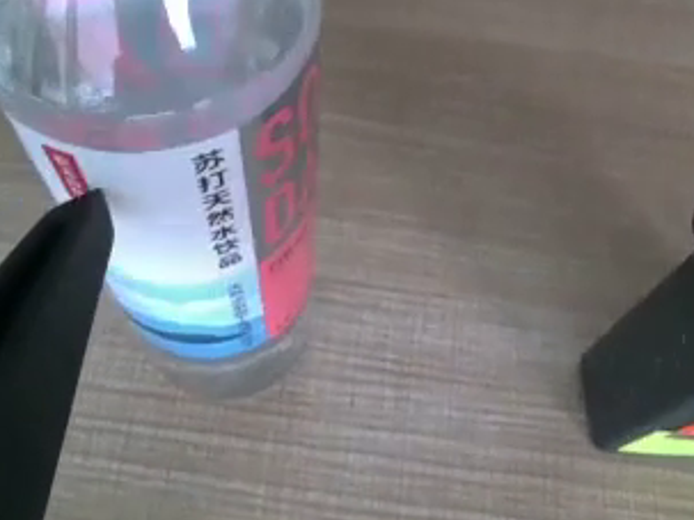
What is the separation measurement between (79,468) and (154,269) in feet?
0.376

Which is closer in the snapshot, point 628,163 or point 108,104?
point 108,104

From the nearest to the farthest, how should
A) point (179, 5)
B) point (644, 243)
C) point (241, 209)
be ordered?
point (179, 5)
point (241, 209)
point (644, 243)

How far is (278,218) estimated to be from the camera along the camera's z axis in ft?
0.474

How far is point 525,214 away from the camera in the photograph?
0.275 metres

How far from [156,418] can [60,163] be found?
0.456 feet

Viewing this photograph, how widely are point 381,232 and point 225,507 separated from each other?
0.348 feet

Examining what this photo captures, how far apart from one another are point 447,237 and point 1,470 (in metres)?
0.206

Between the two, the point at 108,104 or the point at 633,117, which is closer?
the point at 108,104

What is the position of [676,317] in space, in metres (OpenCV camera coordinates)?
(0.081, 0.014, 0.185)

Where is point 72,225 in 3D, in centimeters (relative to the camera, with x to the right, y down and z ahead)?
(-3.9, -0.5, 10.6)

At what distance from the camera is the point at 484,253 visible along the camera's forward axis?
26.7 cm

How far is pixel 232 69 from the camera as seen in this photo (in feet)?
0.346

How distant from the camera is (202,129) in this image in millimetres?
110

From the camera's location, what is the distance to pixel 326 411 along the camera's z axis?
241mm

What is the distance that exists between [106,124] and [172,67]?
13 mm

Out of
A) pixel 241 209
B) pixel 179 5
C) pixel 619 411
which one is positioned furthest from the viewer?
pixel 619 411

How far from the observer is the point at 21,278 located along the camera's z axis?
9.4cm

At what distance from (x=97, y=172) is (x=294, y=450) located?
143mm

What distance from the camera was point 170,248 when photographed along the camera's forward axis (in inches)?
5.37

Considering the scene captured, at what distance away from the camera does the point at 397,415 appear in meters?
0.242

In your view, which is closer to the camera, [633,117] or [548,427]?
[548,427]

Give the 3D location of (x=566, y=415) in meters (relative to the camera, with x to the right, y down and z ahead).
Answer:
(0.071, 0.050, 0.245)
